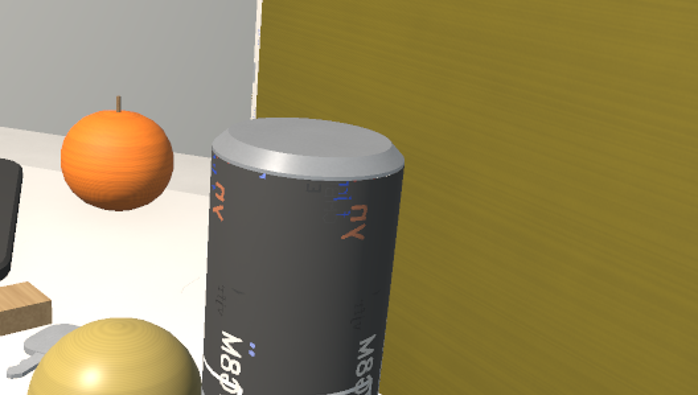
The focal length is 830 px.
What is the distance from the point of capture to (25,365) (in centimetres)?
35.9

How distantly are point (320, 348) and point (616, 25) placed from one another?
128 millimetres

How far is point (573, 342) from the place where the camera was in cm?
27.0

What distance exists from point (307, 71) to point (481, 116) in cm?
11.4

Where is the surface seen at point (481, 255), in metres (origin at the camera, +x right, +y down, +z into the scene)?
(0.049, 0.021, 0.302)

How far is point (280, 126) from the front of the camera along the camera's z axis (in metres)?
0.241

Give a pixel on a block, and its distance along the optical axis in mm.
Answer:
(13, 308), 387 mm

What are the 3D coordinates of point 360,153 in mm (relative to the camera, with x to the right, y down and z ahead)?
(3, -11, 219)

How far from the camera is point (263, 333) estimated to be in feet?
0.731

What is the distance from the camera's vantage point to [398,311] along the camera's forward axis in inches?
13.63

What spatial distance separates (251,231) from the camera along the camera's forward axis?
216 millimetres

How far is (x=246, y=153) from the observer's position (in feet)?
0.706

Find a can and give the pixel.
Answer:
(294, 323)

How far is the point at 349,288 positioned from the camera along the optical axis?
0.222 metres

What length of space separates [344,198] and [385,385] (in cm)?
16.8
